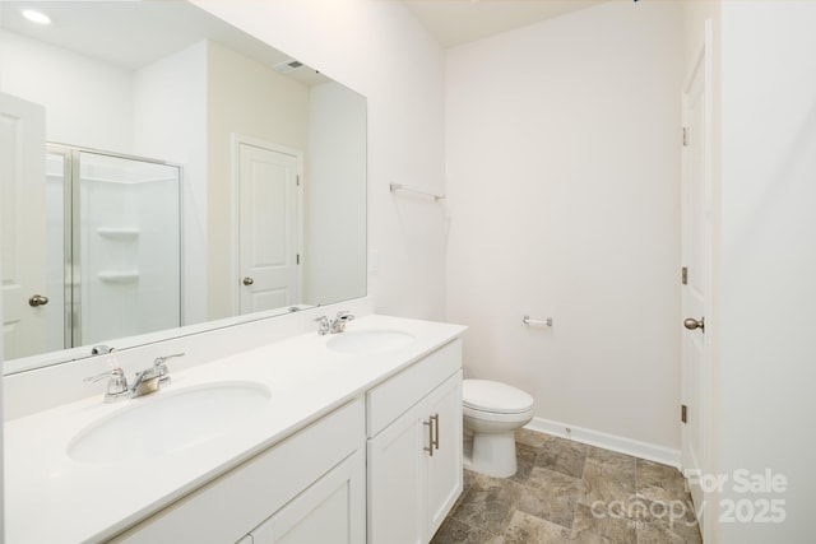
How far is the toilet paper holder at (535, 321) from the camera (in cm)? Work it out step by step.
Edges: (521, 320), (552, 322)
Real span: about 20.3 cm
Span in pixels = sqrt((552 - 521)^2 + (322 - 320)^2) = 31 px
Focal length: about 370 px
Distance from the camera = focal length * real span / span in pixels = 370 * 20.3 / 31 = 242.3 cm
